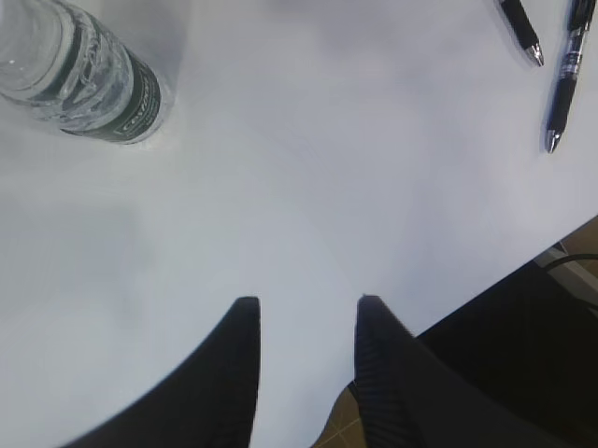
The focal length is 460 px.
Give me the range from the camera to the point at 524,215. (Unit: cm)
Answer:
35.2 centimeters.
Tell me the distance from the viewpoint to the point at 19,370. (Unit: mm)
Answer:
348 millimeters.
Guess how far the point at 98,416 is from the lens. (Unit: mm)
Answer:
352 millimeters.
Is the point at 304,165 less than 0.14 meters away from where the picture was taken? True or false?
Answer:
False.
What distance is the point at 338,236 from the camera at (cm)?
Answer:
34.9 centimeters.
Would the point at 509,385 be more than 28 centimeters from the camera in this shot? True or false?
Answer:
True.
